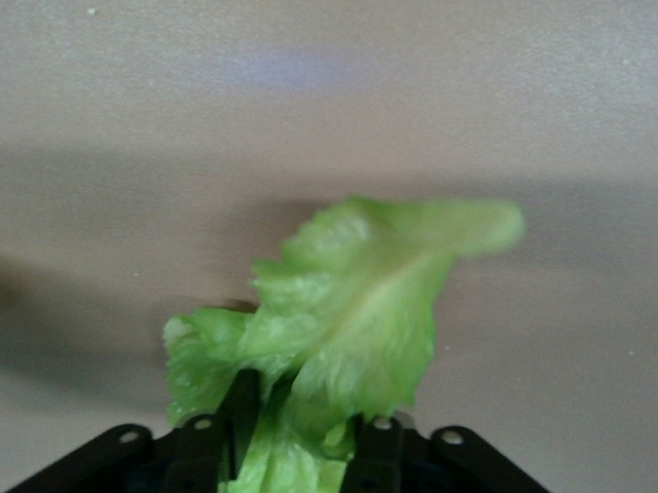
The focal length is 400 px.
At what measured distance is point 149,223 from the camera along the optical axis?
0.140 m

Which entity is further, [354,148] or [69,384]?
[69,384]

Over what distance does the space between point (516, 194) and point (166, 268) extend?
127 mm

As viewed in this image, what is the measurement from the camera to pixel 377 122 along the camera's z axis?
0.129 meters

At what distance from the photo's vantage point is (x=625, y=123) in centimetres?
12.9

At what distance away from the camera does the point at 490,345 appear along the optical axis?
6.05 inches

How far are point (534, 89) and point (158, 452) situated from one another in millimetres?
157

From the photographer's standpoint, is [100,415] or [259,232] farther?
[100,415]

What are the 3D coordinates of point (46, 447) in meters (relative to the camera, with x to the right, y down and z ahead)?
(-0.123, 0.086, 0.170)

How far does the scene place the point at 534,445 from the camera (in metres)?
0.167

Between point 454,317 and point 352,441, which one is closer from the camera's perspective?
point 352,441

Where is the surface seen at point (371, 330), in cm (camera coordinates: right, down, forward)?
(1.3, 2.6, 12.6)

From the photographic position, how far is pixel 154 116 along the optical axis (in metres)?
0.130

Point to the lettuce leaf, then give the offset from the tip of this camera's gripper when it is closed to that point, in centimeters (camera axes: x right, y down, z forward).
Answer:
(355, 308), offset (1.8, -4.1, -3.8)

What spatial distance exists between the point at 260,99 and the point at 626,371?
0.566 feet

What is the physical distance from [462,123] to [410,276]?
0.053 meters

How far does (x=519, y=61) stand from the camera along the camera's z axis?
124 millimetres

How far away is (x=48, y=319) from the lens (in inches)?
5.99
